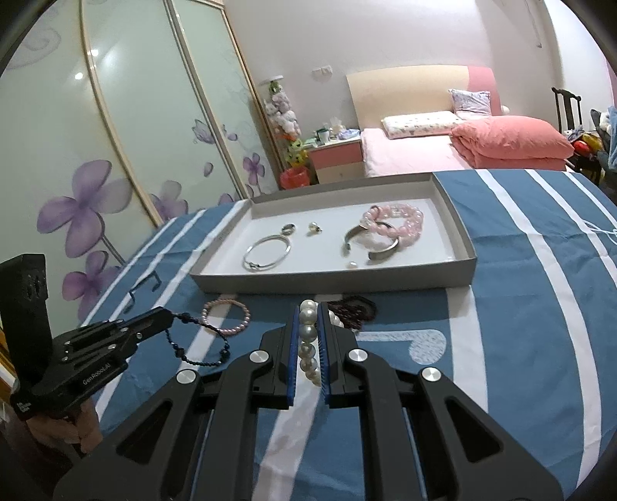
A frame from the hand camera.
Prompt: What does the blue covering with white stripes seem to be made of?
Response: It seems to be made of fabric.

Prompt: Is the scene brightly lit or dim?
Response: Brightly lit.

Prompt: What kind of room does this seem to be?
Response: It looks like a bedroom, with a bed against the far wall.

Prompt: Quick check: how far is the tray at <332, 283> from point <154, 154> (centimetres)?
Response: 120.6 cm.

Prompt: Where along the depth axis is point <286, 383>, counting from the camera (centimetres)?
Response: 6.9 cm.

